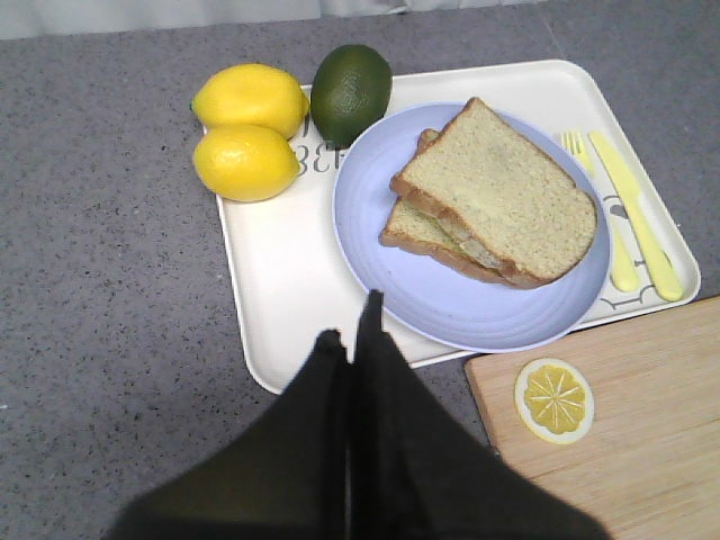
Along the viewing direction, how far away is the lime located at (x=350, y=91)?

17.1 inches

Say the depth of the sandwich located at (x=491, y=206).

15.8 inches

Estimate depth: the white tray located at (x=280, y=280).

16.5 inches

